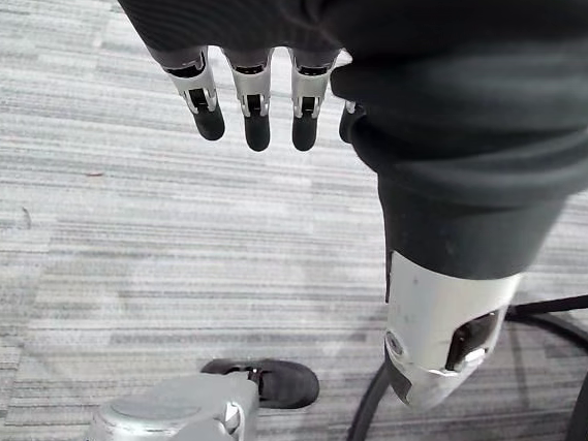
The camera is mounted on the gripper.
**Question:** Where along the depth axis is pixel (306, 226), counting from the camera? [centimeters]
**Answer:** It's 62.4 centimeters away.

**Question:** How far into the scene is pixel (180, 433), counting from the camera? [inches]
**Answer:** Approximately 8.3 inches.

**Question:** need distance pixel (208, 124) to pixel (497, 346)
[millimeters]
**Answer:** Around 689 millimeters, point to point.

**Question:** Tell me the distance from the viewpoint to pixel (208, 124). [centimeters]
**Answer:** Roughly 17.1 centimeters from the viewpoint.

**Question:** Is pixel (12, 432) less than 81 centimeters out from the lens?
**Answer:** yes

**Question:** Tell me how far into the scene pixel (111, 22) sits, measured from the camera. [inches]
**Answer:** Its depth is about 28.1 inches.

